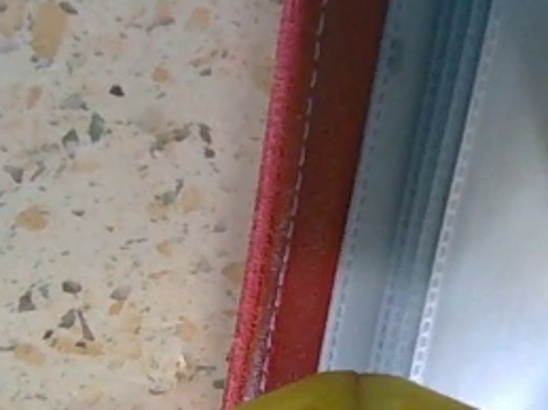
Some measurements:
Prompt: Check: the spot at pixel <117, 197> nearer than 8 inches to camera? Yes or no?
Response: yes

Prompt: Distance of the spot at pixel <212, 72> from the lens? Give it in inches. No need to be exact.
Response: about 4 inches

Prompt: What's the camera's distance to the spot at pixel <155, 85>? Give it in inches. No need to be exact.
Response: about 3 inches

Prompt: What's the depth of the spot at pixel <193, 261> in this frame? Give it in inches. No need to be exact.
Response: about 4 inches

